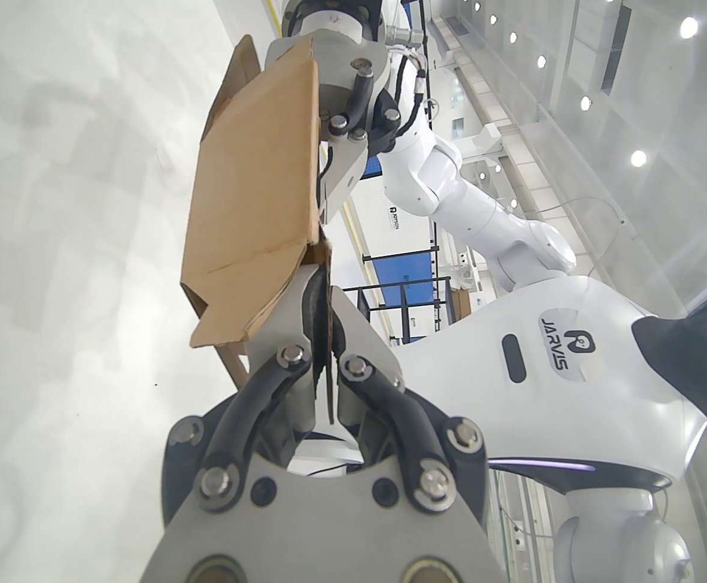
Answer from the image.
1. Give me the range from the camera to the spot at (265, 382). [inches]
3.0 inches.
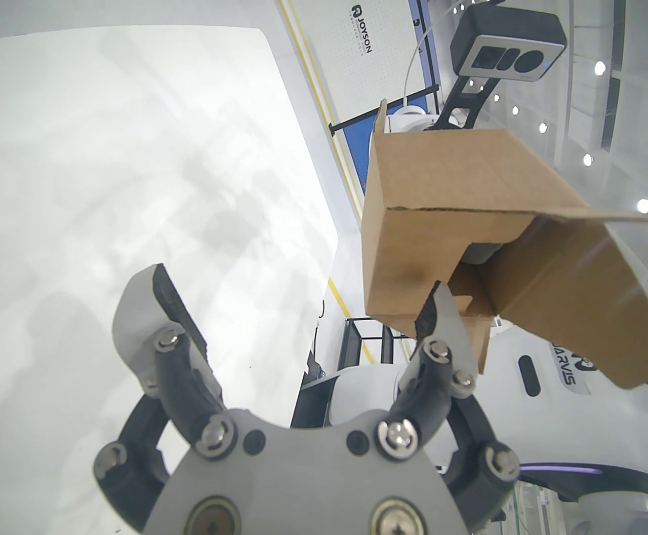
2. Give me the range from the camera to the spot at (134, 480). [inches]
2.4 inches.
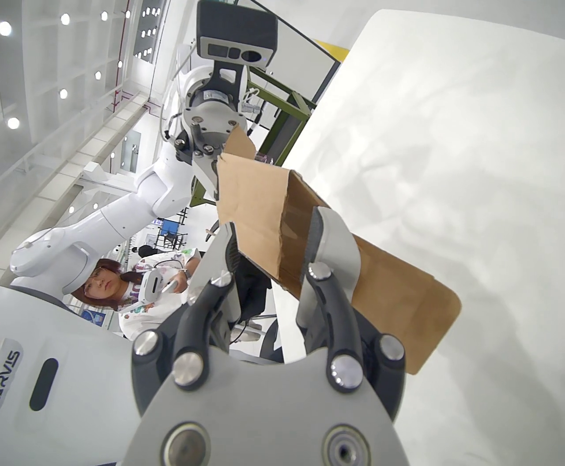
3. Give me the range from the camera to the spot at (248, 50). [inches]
6.8 inches.
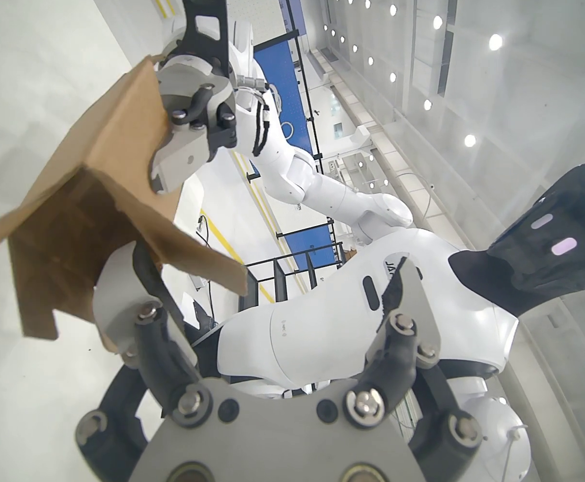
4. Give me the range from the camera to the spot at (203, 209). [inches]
79.1 inches.
